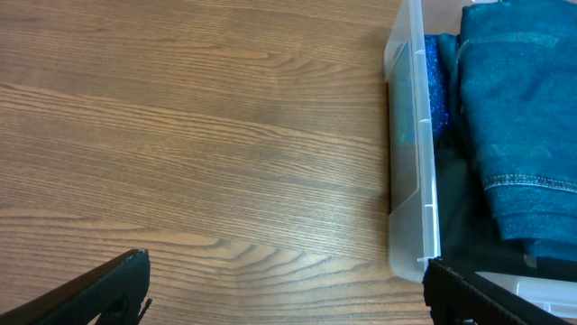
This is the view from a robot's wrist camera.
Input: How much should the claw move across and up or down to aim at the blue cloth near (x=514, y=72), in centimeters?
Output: 24.6 centimeters right; 2.2 centimeters up
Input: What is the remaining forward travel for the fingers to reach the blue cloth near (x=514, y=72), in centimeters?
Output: 25.8 centimeters
